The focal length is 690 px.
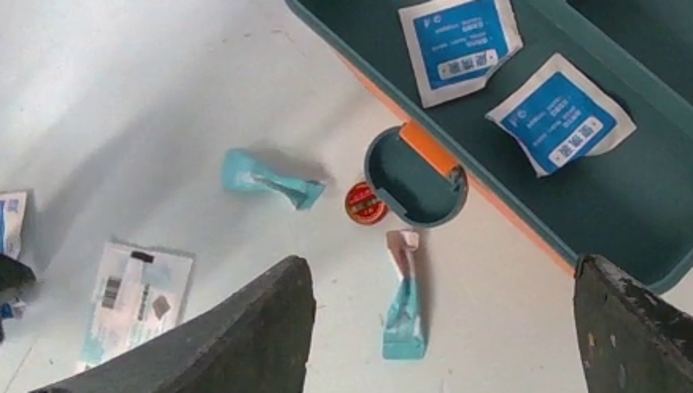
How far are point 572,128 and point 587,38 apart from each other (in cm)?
3.9

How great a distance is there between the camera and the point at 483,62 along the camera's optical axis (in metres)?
0.30

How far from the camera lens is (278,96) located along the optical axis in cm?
44.0

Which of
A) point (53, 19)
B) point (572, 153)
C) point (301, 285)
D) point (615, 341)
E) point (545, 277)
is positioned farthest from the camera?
point (53, 19)

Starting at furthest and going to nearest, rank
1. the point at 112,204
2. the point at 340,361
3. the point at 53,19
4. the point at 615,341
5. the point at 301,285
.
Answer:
the point at 53,19
the point at 112,204
the point at 340,361
the point at 301,285
the point at 615,341

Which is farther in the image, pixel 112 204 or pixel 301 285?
pixel 112 204

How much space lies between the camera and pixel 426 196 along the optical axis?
0.969 ft

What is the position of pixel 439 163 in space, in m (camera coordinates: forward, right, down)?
(0.277, 0.039, -0.014)

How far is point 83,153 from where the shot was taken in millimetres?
471

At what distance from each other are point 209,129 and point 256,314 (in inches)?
13.86

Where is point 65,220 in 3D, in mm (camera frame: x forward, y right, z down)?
(467, -177, 15)

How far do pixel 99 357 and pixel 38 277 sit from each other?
0.07 metres

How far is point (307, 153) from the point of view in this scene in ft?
1.41

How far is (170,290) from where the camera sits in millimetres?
438

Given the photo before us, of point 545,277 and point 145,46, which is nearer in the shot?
point 545,277

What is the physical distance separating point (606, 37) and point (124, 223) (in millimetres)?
319

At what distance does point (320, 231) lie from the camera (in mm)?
419

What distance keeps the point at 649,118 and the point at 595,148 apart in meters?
0.03

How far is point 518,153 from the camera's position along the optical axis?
287 mm

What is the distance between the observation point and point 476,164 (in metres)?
0.27

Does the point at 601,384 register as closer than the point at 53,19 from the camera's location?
Yes

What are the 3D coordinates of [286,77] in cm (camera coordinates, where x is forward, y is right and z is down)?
(44.1, -3.6, -7.5)

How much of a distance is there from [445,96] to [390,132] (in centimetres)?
3.1
